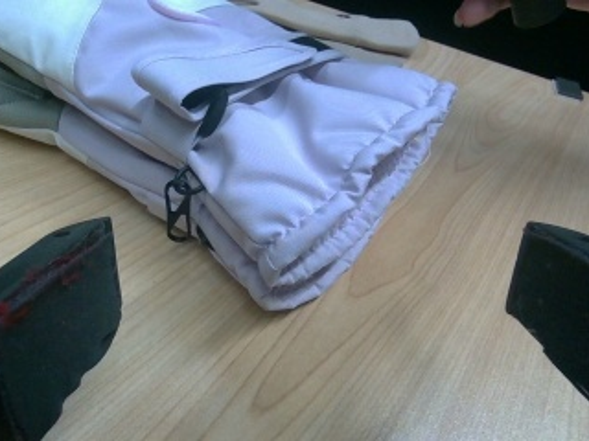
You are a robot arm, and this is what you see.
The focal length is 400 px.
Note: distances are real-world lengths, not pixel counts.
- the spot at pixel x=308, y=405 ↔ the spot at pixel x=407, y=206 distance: 12 centimeters
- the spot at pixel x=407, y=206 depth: 21 centimeters
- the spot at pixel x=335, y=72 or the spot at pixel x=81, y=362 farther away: the spot at pixel x=335, y=72
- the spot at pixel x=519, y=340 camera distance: 16 centimeters
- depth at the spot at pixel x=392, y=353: 14 centimeters
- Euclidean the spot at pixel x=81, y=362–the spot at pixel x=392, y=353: 11 centimeters
